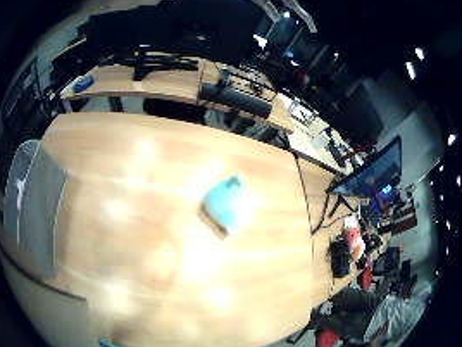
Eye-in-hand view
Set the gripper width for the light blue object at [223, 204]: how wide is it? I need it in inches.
3.6

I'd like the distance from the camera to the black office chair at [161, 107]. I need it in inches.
28.9

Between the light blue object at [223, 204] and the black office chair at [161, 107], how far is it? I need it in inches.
32.2

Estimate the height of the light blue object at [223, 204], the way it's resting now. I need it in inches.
3.6

